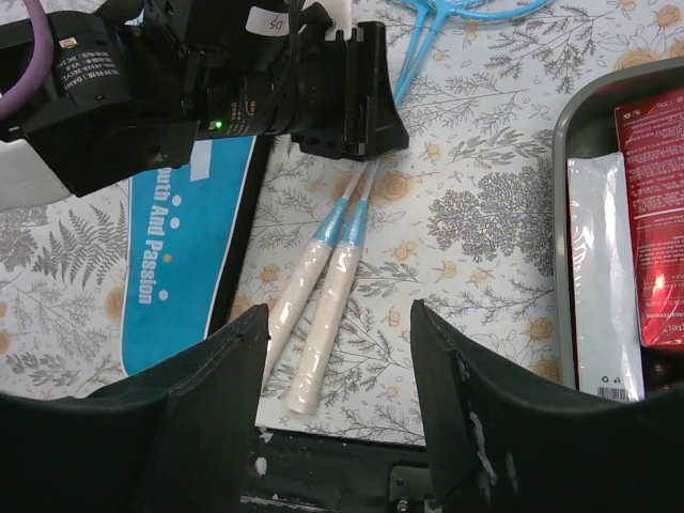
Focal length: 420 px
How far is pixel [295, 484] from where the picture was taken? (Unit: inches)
15.8 in

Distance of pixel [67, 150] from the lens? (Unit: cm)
20.3 cm

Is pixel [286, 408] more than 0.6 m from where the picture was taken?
no

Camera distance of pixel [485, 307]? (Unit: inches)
14.9 in

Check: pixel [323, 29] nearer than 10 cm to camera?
no

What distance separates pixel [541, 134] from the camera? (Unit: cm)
38.6 cm

